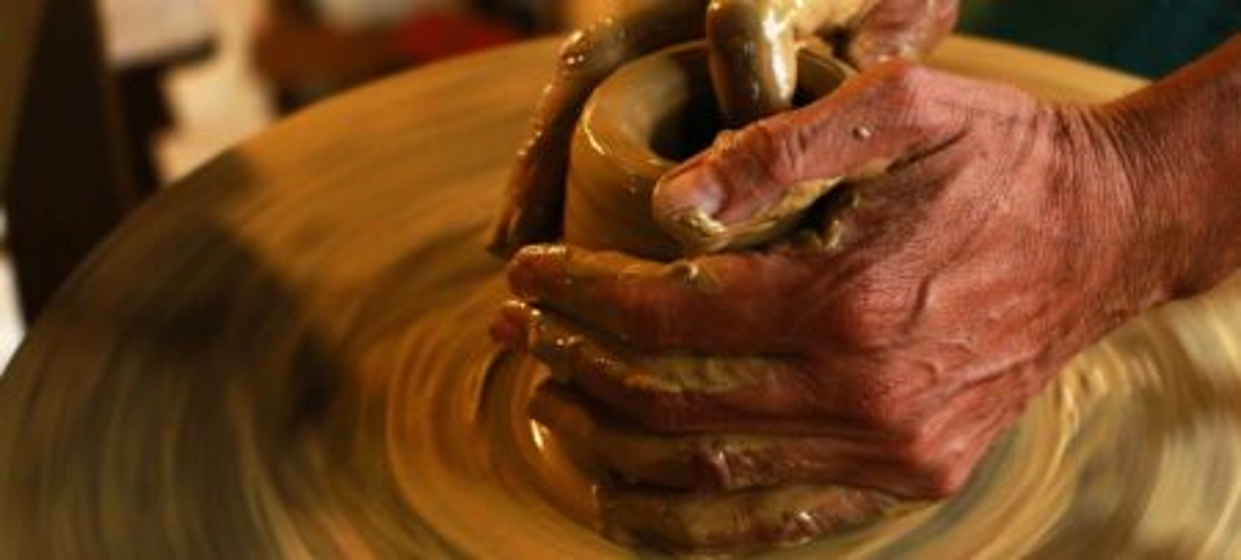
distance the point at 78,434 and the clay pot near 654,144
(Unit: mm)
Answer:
187 millimeters
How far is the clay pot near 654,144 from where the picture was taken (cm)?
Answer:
74.9 centimeters
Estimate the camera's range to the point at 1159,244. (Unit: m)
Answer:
0.773 meters
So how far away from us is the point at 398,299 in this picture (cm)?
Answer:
84.2 centimeters
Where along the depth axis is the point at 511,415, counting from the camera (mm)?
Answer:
786 millimeters
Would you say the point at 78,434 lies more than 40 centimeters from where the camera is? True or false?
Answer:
true
